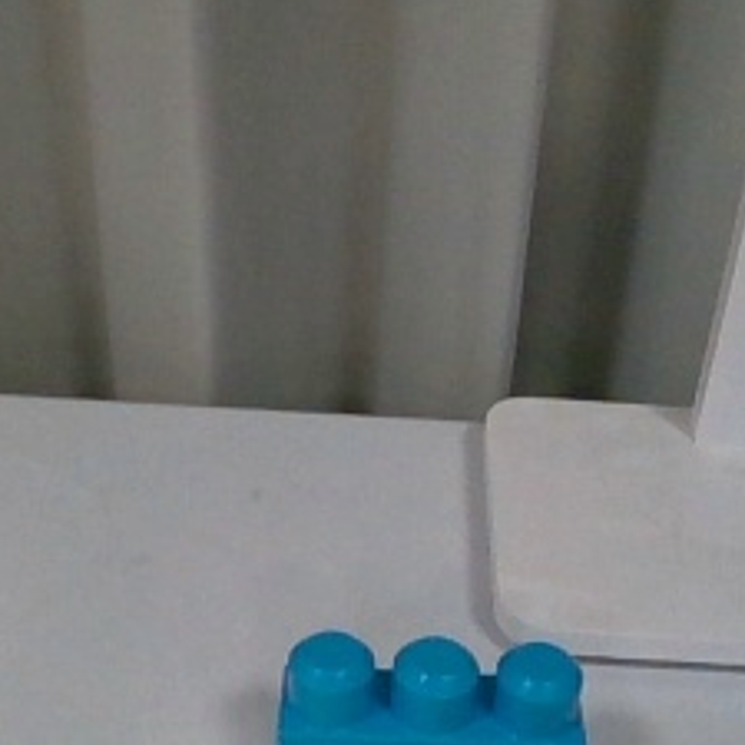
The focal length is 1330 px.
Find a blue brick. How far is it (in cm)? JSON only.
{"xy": [432, 740], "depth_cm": 40.6}
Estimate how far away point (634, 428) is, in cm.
62.8
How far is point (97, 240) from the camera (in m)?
0.655
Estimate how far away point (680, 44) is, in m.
0.599
